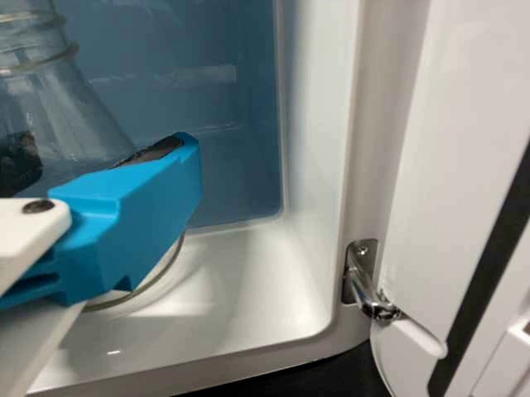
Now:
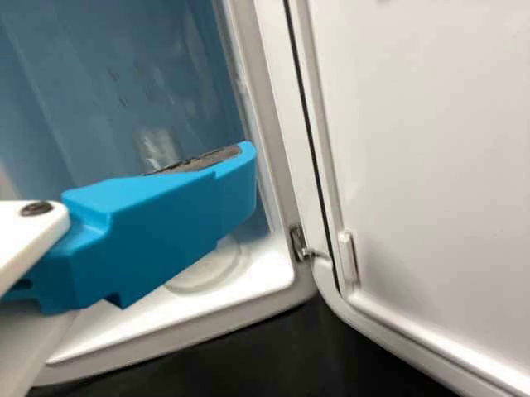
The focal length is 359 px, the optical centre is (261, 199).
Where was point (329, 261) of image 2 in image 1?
[433, 344]
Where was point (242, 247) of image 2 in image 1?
[231, 226]
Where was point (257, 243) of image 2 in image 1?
[259, 224]
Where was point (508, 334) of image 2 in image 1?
out of view
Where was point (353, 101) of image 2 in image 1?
out of view
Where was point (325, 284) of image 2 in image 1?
[397, 363]
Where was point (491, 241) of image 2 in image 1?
out of view
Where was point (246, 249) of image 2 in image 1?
[238, 231]
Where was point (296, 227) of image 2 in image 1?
[367, 246]
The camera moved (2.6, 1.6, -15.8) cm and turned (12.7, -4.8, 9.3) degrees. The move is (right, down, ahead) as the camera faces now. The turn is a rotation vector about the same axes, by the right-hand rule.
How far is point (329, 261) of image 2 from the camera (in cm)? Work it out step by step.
Match in image 1: (433, 344)
Lens distortion: small
Corrected for the turn = (433, 344) rotated by (-12.7, 4.8, -9.3) degrees = (528, 418)
Parallax in x = 528 - 329 = 199 px
Pixels from centre = 528 - 261 = 267 px
Depth = (focal length * move right - pixels from centre * move ahead) / parallax = (359 * 2.6 - 267 * (-15.8)) / 199 = (933.4 - (-4218.6)) / 199 = 5152 / 199 = 25.9 cm
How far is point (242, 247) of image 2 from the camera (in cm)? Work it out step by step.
Match in image 1: (231, 226)
Lens distortion: small
Corrected for the turn = (231, 226) rotated by (-12.7, 4.8, -9.3) degrees = (272, 311)
Parallax in y = 311 - 247 = 64 px
Pixels from centre = 311 - 199 = 112 px
Depth = (focal length * move down - pixels from centre * move ahead) / parallax = (359 * 1.6 - 112 * (-15.8)) / 64 = (574.4 - (-1769.6)) / 64 = 2344 / 64 = 36.6 cm
